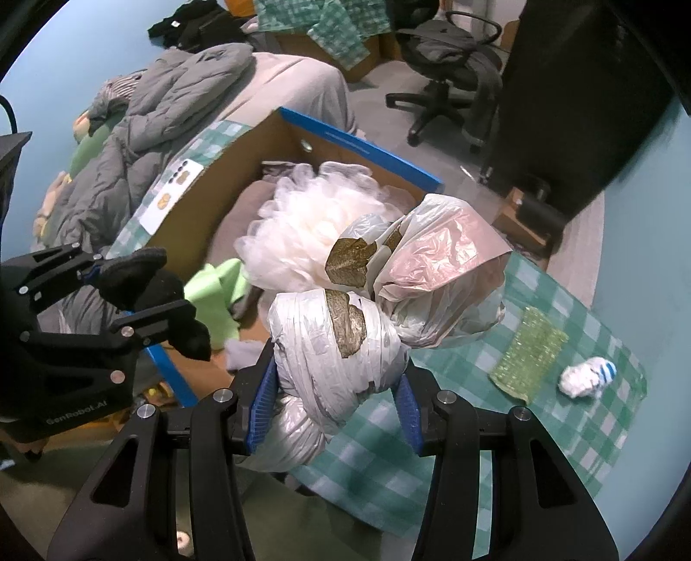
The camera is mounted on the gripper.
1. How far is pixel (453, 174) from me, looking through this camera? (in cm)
approx. 111 centimeters
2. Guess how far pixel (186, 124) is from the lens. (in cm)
approx. 78 centimeters
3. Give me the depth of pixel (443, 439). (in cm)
approx. 6 centimeters
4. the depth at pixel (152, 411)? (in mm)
approx. 61 millimeters
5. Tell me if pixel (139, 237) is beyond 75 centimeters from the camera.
no
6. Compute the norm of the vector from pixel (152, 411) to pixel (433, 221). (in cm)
approx. 11 centimeters
